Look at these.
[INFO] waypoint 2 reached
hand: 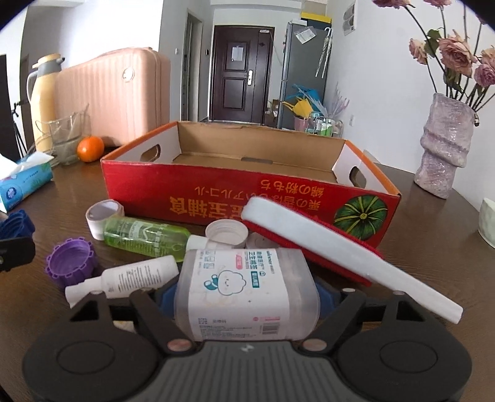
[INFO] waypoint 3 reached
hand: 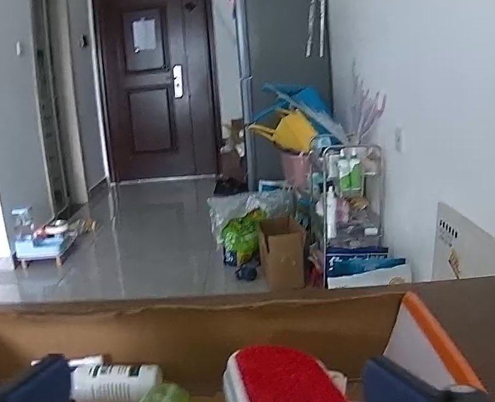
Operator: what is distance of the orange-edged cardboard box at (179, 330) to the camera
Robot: roughly 30.7 cm
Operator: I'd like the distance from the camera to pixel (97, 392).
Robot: roughly 28.8 cm
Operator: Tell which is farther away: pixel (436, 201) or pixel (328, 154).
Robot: pixel (328, 154)
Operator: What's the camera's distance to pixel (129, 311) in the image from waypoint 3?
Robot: roughly 30.4 cm
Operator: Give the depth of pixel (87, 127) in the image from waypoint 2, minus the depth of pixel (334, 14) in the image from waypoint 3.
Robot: -216.7 cm
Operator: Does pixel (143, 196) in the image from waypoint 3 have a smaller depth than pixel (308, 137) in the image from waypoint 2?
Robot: no
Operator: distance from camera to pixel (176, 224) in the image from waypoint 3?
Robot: roughly 339.0 cm
